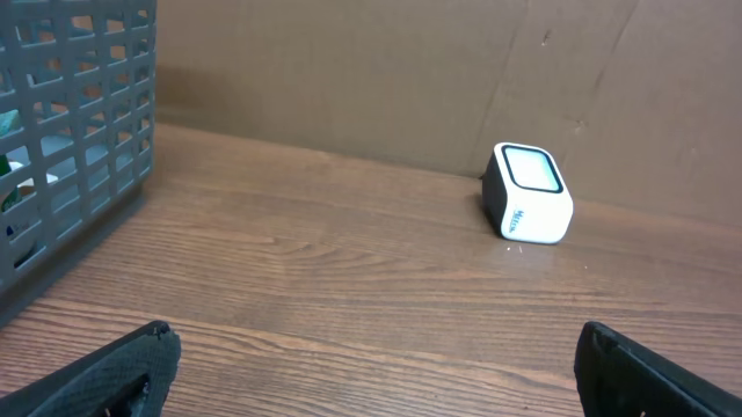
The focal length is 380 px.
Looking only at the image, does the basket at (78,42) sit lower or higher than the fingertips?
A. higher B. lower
A
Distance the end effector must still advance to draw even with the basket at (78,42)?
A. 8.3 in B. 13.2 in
A
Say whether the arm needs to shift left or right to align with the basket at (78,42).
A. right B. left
B
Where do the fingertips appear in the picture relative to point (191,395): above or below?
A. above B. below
A
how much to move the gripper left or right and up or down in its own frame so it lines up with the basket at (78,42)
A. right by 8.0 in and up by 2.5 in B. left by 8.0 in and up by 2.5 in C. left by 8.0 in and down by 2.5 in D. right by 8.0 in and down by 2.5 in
B
